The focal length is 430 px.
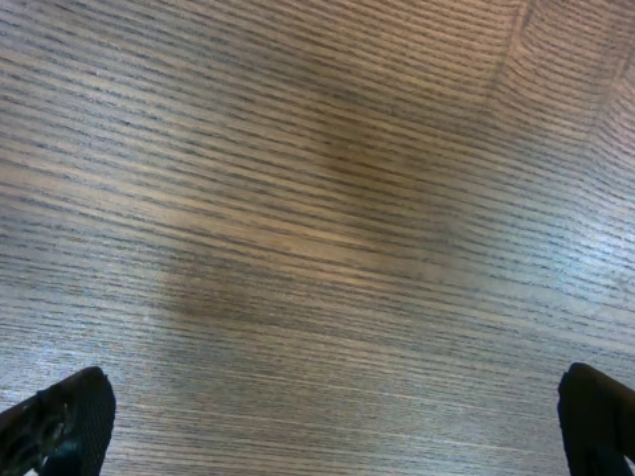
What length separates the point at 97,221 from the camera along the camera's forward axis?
117mm

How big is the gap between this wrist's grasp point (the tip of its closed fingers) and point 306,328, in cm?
3.8

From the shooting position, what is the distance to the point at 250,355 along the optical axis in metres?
0.132

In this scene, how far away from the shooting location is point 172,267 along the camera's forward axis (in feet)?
0.402

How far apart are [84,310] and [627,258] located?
0.568ft

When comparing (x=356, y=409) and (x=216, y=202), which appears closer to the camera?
(x=216, y=202)

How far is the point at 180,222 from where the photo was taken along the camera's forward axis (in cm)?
12.0

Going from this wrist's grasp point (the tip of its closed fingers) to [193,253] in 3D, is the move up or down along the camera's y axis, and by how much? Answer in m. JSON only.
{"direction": "up", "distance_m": 0.030}

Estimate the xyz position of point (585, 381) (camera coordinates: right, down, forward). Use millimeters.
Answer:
(51, 27, 78)

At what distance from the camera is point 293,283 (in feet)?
0.421

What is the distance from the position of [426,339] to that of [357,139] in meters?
0.068

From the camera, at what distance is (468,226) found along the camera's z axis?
131 mm

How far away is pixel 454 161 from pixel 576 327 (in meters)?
0.076

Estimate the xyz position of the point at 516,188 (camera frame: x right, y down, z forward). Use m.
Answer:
(0.062, -0.015, 0.130)

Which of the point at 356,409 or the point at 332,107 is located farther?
the point at 356,409

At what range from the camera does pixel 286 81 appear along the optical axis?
115 mm

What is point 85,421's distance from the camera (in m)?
0.083

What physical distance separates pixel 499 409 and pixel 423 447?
3.0 cm

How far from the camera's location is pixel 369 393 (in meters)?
0.140

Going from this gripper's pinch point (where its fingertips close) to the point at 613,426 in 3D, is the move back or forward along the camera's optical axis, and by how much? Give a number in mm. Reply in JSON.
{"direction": "back", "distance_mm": 27}

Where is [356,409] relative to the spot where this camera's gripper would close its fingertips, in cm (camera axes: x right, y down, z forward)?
(1.0, 2.3, 4.6)

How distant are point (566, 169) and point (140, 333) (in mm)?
138

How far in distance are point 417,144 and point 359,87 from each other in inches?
0.92

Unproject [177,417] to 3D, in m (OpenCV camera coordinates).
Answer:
(-0.043, 0.055, 0.134)
